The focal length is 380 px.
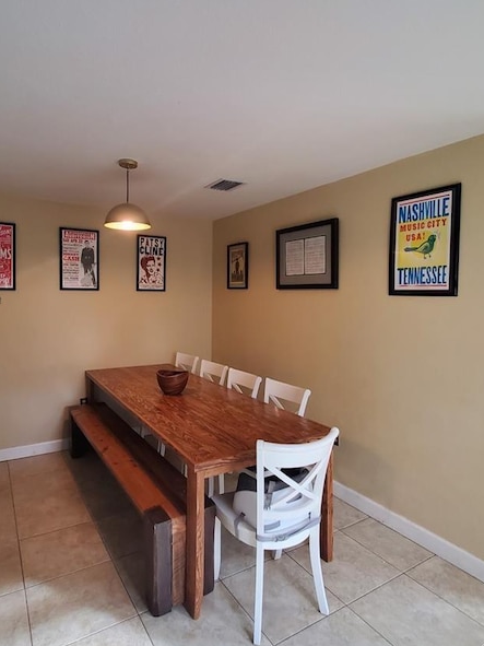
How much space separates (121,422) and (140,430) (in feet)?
2.16

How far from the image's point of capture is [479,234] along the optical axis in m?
2.17

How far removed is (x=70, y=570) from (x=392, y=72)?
9.38 feet

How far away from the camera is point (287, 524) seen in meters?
1.87

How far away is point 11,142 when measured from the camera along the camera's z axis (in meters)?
2.08

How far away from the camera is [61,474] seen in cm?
314

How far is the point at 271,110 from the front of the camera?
1842 millimetres

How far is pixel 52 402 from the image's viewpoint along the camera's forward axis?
11.7 ft

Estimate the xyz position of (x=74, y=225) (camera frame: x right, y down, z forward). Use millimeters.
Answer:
(-1637, -955, 3517)

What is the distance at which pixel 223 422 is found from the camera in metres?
2.27

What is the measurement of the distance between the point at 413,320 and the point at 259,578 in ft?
5.50

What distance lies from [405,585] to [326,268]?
2.00m

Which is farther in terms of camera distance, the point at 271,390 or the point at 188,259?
the point at 188,259

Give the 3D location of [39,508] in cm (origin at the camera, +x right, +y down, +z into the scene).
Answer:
(-142, 129, 263)

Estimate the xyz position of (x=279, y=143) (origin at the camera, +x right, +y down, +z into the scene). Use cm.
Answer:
(21, -108, 225)

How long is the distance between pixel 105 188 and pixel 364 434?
276cm

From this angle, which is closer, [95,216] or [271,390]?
[271,390]

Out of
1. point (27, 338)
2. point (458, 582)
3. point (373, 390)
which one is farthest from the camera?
point (27, 338)

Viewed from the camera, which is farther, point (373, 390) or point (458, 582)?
point (373, 390)

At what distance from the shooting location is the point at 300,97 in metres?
1.72

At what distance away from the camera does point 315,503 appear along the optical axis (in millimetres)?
1929

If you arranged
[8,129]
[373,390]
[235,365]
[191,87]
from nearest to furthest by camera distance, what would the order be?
1. [191,87]
2. [8,129]
3. [373,390]
4. [235,365]

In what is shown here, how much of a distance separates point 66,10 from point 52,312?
2847 millimetres
